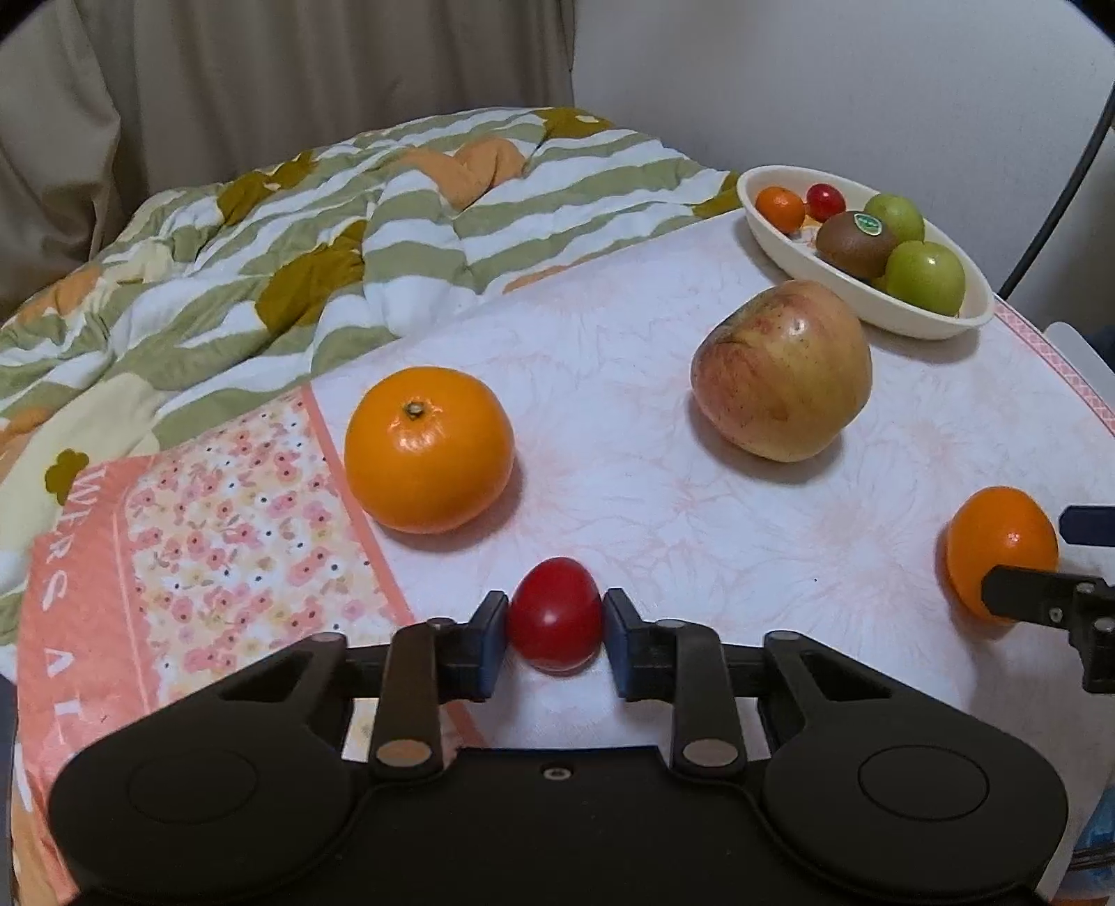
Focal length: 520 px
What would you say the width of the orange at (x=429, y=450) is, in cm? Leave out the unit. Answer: 5.7
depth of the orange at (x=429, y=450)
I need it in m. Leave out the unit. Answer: 0.155
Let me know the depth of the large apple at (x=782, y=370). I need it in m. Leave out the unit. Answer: 0.158
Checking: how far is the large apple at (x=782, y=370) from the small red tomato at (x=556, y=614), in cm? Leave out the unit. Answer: 10.6
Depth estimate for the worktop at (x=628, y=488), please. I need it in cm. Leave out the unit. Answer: 19.6
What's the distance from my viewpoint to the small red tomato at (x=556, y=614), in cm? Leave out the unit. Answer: 14.2
